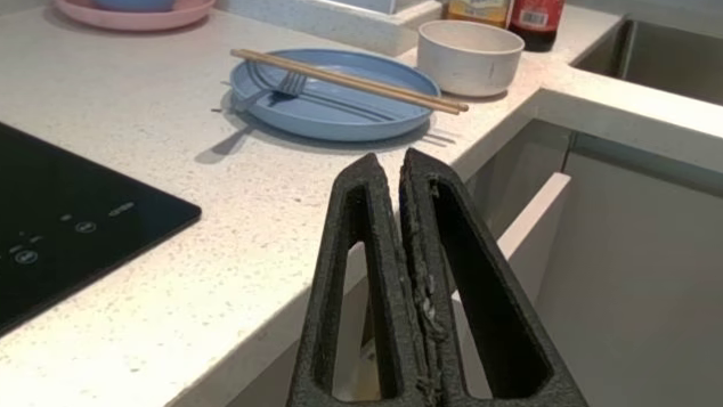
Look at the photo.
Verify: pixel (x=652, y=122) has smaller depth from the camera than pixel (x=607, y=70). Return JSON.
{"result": true}
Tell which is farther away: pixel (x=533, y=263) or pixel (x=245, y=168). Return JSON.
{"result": "pixel (x=533, y=263)"}
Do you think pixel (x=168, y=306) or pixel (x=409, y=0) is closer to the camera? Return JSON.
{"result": "pixel (x=168, y=306)"}
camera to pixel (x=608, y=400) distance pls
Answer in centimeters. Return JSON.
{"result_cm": 98.4}
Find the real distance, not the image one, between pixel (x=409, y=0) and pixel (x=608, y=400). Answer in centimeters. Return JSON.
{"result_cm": 57.9}
